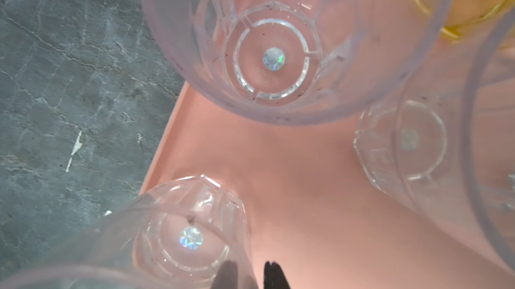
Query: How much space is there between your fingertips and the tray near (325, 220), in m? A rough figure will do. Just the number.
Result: 0.08
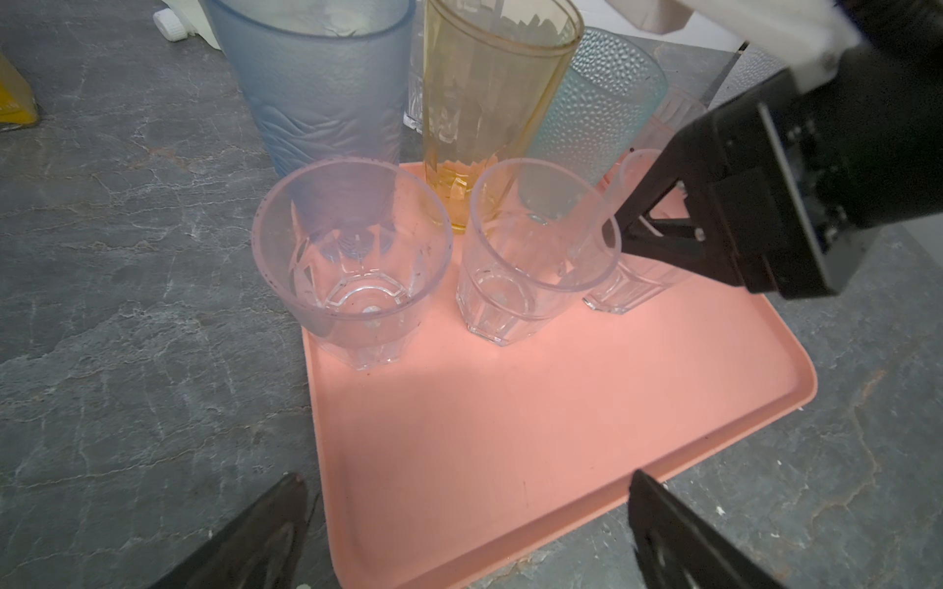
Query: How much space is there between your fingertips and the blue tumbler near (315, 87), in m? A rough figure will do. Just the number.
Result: 0.15
